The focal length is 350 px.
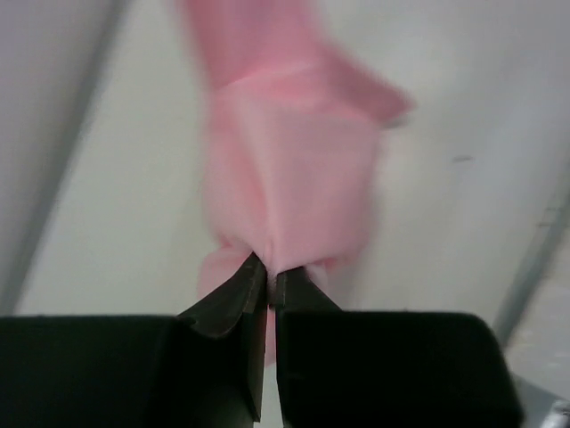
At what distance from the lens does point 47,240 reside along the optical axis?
0.592 m

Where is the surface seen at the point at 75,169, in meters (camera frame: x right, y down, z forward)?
(-0.360, -0.083, 0.584)

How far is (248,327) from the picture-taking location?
0.084 m

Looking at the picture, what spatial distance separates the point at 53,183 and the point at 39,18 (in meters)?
0.260

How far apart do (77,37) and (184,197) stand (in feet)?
1.102

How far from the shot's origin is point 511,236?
42.5 cm

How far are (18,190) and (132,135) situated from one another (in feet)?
0.733

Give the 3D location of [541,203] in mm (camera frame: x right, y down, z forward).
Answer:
(309, -18, 418)

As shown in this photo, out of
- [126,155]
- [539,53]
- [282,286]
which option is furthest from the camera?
[126,155]

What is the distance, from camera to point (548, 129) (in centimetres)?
41.9

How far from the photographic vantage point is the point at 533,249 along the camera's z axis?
419mm

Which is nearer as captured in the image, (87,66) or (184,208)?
(184,208)

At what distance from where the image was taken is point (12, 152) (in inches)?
21.70

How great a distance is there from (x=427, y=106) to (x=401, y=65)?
0.067 m

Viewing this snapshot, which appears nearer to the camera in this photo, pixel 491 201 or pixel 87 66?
pixel 491 201

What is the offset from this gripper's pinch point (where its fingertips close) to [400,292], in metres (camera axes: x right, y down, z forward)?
(0.153, 0.080, 0.304)

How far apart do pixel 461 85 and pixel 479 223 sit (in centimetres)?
17.9

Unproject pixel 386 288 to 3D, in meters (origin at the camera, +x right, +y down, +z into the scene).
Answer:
(0.131, 0.091, 0.457)

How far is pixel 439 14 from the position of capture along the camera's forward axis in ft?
1.489

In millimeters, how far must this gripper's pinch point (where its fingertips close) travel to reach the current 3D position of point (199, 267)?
398

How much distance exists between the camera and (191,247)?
527 millimetres

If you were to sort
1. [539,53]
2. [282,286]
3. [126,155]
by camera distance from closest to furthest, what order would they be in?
[282,286], [539,53], [126,155]

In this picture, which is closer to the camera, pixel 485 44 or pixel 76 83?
pixel 485 44

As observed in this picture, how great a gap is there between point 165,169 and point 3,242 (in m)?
0.325

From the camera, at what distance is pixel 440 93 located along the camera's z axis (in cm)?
45.0

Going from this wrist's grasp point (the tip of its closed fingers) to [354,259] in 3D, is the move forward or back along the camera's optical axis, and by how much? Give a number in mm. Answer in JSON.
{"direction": "forward", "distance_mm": 320}

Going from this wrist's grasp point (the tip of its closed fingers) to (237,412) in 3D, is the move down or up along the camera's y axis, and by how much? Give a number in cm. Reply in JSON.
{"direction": "down", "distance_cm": 2.7}
